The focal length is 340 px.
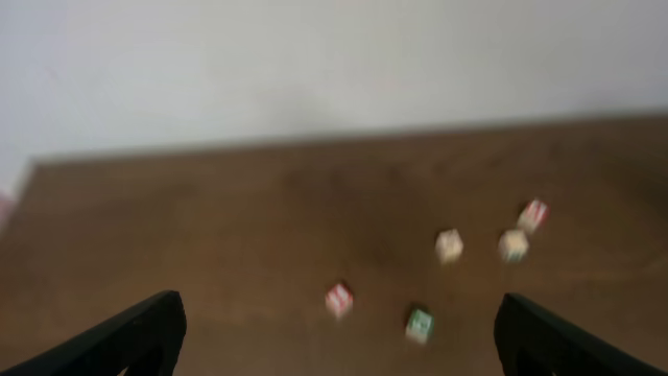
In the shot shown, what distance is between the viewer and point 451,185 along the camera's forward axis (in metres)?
0.637

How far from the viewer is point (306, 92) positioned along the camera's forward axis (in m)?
0.651

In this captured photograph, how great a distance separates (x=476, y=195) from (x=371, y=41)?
334mm

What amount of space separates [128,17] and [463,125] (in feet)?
2.090

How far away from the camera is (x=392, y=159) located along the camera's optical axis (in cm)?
67.2

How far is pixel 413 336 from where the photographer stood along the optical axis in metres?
0.493

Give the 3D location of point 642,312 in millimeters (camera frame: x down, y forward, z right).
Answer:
(188, 507, 462)

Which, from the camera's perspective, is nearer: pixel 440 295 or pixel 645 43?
pixel 440 295

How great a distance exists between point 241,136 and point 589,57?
70.0 cm

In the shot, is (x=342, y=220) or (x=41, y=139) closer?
(x=342, y=220)

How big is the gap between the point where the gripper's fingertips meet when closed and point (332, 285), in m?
0.458

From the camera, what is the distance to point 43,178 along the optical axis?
2.171 ft

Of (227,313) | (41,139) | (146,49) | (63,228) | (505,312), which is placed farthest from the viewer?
(41,139)

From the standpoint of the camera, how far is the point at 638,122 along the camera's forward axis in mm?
715

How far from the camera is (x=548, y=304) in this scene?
51.6 centimetres

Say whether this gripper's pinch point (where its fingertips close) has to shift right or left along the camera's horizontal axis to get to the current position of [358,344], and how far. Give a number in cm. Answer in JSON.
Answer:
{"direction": "right", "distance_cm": 3.3}

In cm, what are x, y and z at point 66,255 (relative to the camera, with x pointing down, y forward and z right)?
(11.4, 57.3, -46.1)

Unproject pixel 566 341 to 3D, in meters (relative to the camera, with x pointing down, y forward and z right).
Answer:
(0.031, 0.067, 0.046)

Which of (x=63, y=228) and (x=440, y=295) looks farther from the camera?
(x=63, y=228)

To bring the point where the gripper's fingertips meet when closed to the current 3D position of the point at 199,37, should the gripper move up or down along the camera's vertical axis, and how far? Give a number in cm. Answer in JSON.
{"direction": "up", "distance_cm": 28.0}

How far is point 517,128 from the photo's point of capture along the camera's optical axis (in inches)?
28.02

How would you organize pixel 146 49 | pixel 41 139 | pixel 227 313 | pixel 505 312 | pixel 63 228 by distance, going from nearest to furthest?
pixel 505 312
pixel 227 313
pixel 146 49
pixel 63 228
pixel 41 139

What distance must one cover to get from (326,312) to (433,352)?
0.540 ft

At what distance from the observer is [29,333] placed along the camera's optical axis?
505mm

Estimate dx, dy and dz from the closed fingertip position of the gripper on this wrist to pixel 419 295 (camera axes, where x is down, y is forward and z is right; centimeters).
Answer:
(13.2, 43.2, 13.0)

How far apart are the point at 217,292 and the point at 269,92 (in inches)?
14.55

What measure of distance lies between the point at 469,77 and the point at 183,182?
587mm
